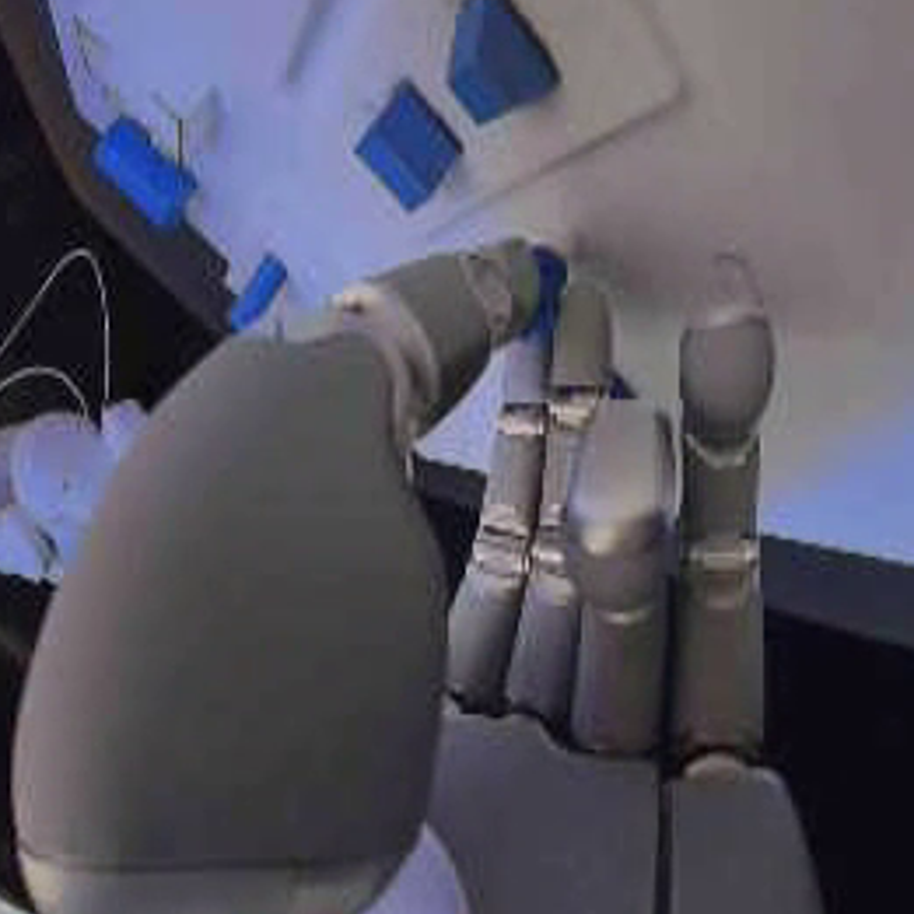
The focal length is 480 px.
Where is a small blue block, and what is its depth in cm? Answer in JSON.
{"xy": [495, 68], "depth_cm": 8.0}
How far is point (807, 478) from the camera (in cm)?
13.7
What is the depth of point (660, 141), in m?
0.092
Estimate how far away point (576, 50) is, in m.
0.082
